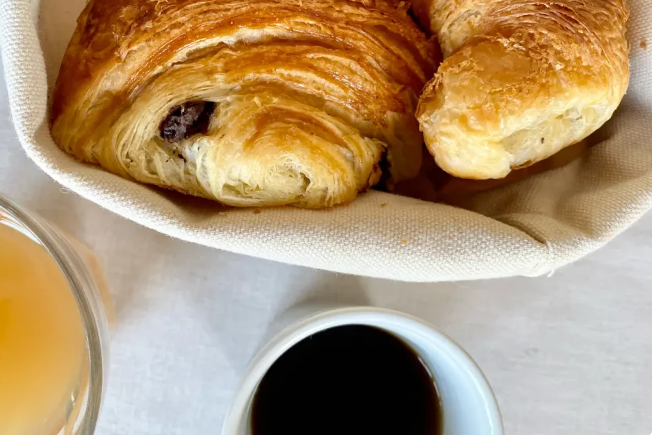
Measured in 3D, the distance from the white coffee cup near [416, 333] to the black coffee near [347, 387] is 5.2 centimetres.
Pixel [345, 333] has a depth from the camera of 22.0 centimetres.
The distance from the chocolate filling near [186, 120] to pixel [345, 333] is 7.3 centimetres.
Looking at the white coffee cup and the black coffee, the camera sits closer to the white coffee cup.
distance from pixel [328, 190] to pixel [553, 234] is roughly 5.3 centimetres
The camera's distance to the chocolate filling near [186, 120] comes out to 19.7 centimetres.
